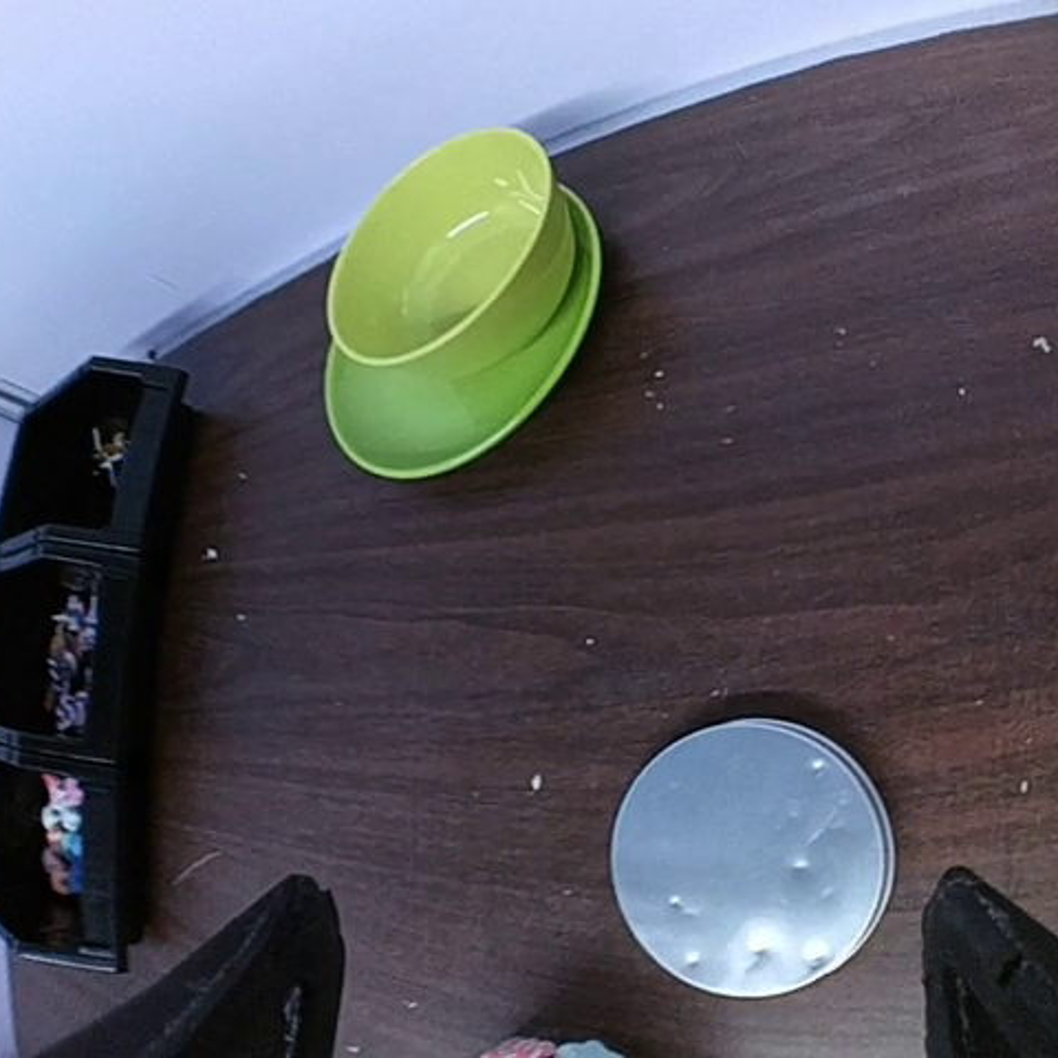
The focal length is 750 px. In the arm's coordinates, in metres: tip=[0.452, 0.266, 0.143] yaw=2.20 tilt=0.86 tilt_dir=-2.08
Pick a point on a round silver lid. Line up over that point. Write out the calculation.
Round silver lid: pixel (752, 832)
Where the gripper would land: (813, 844)
Gap right in the picture ≈ -0.018 m
Gap up in the picture ≈ 0.004 m
Picture right, in the arm's axes = (cos(yaw), sin(yaw)) = (cos(2.20), sin(2.20)) = (-0.589, 0.808)
Picture up, in the arm's axes = (-sin(yaw), cos(yaw)) = (-0.808, -0.589)
Move = gap right × picture right + gap up × picture up = -0.018 × (-0.589, 0.808) + 0.004 × (-0.808, -0.589) = (0.007, -0.017) m
Target = tip + move = (0.452, 0.266) + (0.007, -0.017) = (0.459, 0.249) m
Length of the move = √(0.007² + (-0.017)²) = 0.018 m
Lined up already (within 0.02 m)? 0.018 < 0.02, so yes
